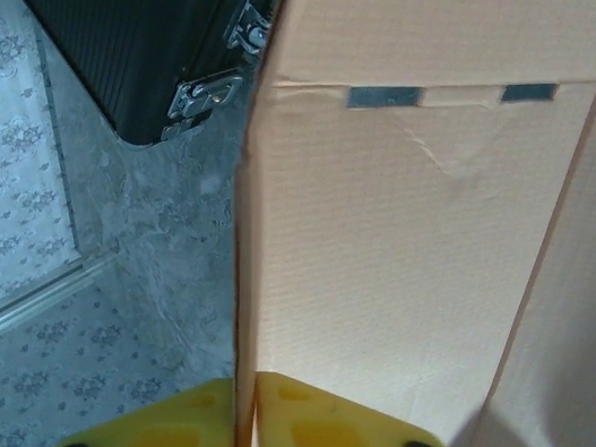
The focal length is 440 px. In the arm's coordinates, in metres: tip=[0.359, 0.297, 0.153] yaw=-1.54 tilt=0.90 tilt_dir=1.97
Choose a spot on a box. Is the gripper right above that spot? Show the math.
Box: at (420, 203)
Spot straight below the gripper: (407, 262)
Gap right in the image ≈ -0.006 m, after correcting for the viewing angle (in raw pixels, the point is right of the landing spot)
Gap up in the image ≈ 0.013 m
Image right, in the arm's axes = (cos(yaw), sin(yaw)) = (cos(-1.54), sin(-1.54)) = (0.031, -1.000)
Image up, in the arm's axes = (-sin(yaw), cos(yaw)) = (1.000, 0.031)
Move = gap right * image right + gap up * image up = -0.006 * (0.031, -1.000) + 0.013 * (1.000, 0.031) = (0.013, 0.006) m
Target = tip + move = (0.359, 0.297) + (0.013, 0.006) = (0.372, 0.303) m
Length of the move = sqrt(0.013^2 + 0.006^2) = 0.014 m
Lined up (within 0.02 m)? 0.014 < 0.02, so yes
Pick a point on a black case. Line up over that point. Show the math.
Black case: at (139, 25)
Spot straight below the gripper: (407, 262)
Gap right in the image ≈ -0.140 m
Gap up in the image ≈ 0.030 m
Image right, in the arm's axes = (cos(yaw), sin(yaw)) = (cos(-1.54), sin(-1.54)) = (0.031, -1.000)
Image up, in the arm's axes = (-sin(yaw), cos(yaw)) = (1.000, 0.031)
Move = gap right * image right + gap up * image up = -0.140 * (0.031, -1.000) + 0.030 * (1.000, 0.031) = (0.026, 0.141) m
Target = tip + move = (0.359, 0.297) + (0.026, 0.141) = (0.385, 0.438) m
Length of the move = sqrt(0.026^2 + 0.141^2) = 0.143 m
Lined up already (within 0.02 m)? 0.143 >= 0.02, so no
